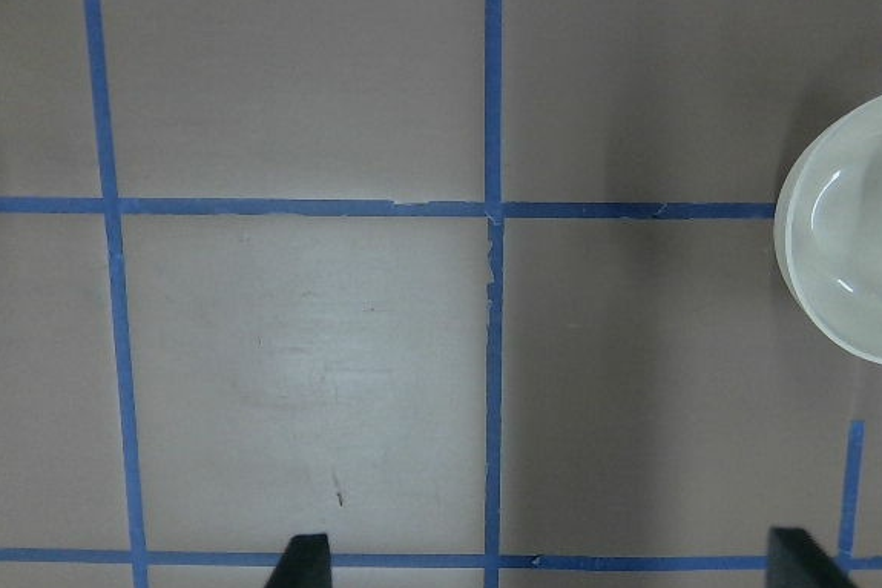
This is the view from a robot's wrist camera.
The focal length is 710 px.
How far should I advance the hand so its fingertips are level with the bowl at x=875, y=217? 29.7 cm
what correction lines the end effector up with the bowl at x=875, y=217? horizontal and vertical right 22.7 cm, up 7.0 cm
